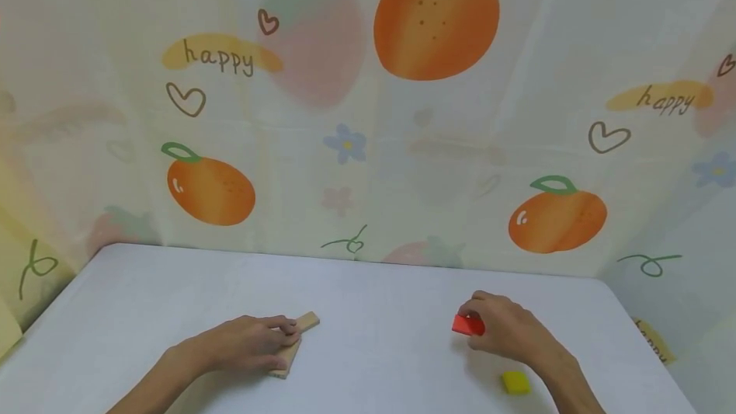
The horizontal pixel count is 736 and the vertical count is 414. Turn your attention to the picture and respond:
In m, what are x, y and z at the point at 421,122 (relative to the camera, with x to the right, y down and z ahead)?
(0.077, -0.135, 0.552)

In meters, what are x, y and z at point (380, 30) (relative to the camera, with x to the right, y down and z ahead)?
(0.014, -0.239, 0.471)

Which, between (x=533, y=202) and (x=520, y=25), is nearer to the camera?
(x=520, y=25)

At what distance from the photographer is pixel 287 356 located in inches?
21.19

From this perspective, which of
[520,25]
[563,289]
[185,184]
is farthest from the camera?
[563,289]

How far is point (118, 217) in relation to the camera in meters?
0.693

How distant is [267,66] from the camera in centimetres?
50.2

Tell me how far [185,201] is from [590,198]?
703mm

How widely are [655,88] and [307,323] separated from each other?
0.617 m

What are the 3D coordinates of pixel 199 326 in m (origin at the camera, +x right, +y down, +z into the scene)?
(-0.266, 0.210, 0.572)

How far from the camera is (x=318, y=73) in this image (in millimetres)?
506

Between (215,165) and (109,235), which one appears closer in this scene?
(215,165)

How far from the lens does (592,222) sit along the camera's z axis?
65.8 centimetres

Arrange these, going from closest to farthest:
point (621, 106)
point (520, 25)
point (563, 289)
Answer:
point (520, 25) < point (621, 106) < point (563, 289)

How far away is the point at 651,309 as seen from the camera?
2.539 feet

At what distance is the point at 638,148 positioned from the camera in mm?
583

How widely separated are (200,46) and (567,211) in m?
0.630

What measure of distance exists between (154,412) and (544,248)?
667mm

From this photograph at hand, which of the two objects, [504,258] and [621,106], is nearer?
[621,106]

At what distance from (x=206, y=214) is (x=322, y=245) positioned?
0.226 meters

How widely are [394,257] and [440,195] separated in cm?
17.8

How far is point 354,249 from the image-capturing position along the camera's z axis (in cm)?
72.3

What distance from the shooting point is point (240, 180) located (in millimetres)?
629
